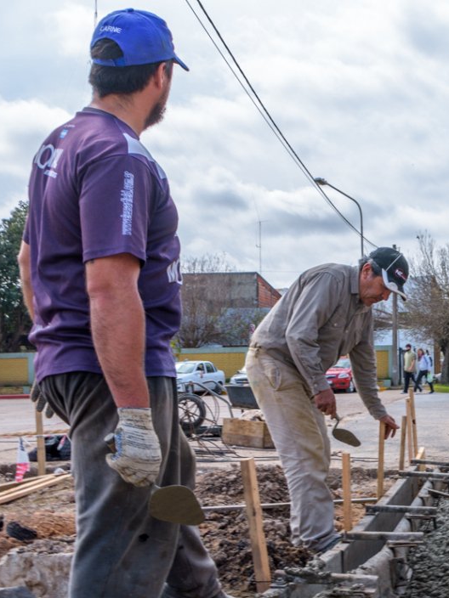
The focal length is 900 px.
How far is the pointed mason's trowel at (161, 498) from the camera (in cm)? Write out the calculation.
Opposite edges: (106, 444), (205, 515)
Real size: about 34.0 cm
Size in pixels = sqrt((205 - 106)^2 + (515 - 444)^2) = 122 px
Distance = focal length * real size / size in pixels = 900 * 34.0 / 122 = 250.8 cm
